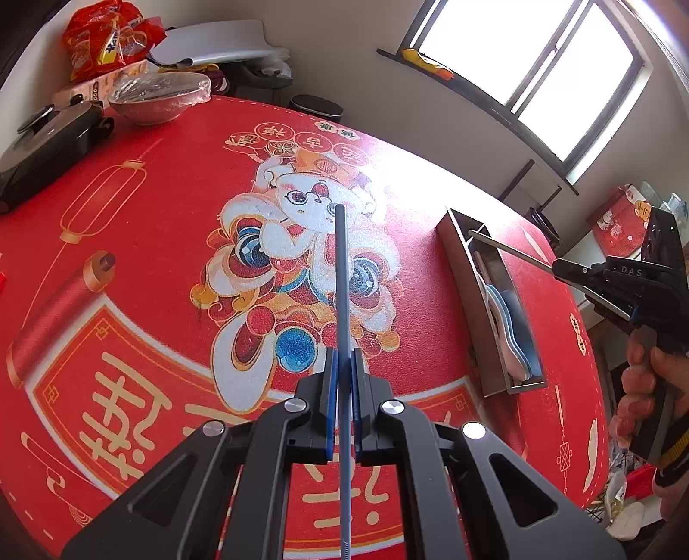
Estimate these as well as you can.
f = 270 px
Prompt: Which of the covered bowl at (159, 97) and the red counter at (142, 241) is at the greater distance from the camera?
Response: the covered bowl

Prompt: What's the camera depth reading for the surface at (403, 255)?
Response: 32.8 cm

Prompt: Can you estimate how far the covered bowl at (159, 97) is from the red counter at (142, 241)?
Response: 26.5 cm

Prompt: closer one? the surface at (274, 203) / the surface at (199, 128)
Response: the surface at (274, 203)

